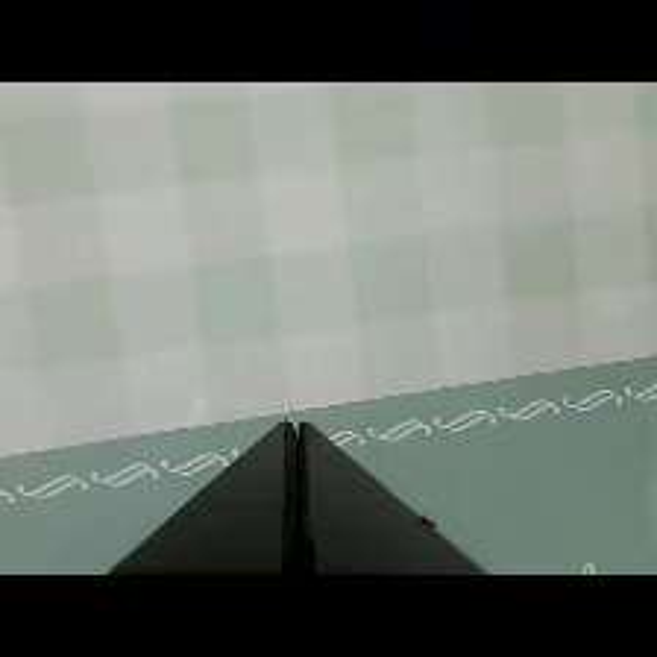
From this vantage point, how far off is point 403,174?
1) 6.6 inches
2) 13.7 inches
Answer: 2)
I'd like the distance from the camera to point 247,224.
1) 13.5 inches
2) 7.3 inches
Answer: 1)
distance point 417,253 and point 576,253
1) 3.3 inches
2) 6.6 inches
Answer: 1)
